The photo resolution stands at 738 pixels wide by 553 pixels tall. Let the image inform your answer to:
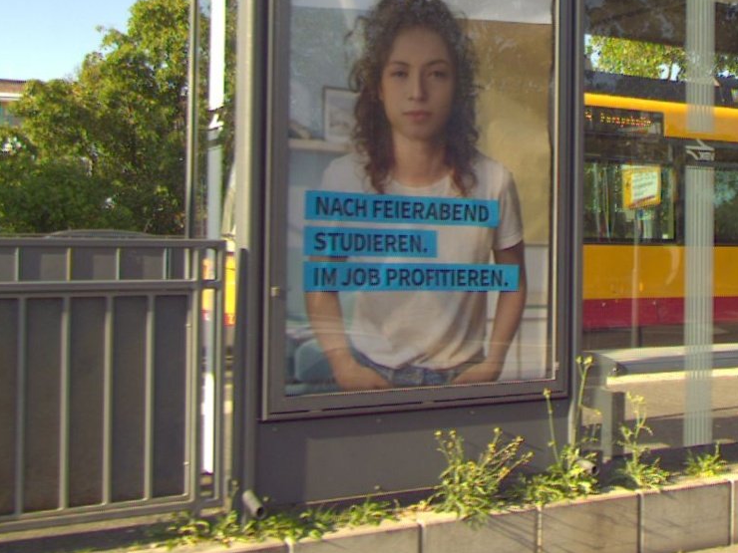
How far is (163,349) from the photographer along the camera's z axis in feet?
10.9

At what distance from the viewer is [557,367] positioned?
3950mm

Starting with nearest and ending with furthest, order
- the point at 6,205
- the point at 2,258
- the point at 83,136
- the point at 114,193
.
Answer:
the point at 2,258
the point at 6,205
the point at 114,193
the point at 83,136

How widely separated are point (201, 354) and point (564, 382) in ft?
5.01

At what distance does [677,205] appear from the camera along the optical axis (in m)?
4.25

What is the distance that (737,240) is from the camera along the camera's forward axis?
1264 centimetres

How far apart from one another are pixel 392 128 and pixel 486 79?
481 millimetres

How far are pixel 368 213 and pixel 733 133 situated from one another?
10248 millimetres

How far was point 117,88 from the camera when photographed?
32.7 meters

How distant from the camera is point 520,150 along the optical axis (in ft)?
12.6

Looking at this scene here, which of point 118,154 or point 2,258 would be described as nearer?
point 2,258

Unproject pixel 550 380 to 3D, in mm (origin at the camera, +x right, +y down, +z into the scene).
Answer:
(732, 400, 3942)

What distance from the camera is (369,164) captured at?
142 inches

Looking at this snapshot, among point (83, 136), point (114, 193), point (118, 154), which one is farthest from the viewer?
point (118, 154)

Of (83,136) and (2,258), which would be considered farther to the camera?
(83,136)

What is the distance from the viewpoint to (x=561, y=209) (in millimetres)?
3918

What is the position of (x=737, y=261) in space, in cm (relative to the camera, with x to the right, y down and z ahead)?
(486, -19, 1266)

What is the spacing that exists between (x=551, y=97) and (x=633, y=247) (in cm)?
838

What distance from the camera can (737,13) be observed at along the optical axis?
671cm

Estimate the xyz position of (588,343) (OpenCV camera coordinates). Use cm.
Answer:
(103, 30, 454)

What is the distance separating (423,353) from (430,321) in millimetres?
115

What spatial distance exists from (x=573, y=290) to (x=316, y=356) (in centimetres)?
112

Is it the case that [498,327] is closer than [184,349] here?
No
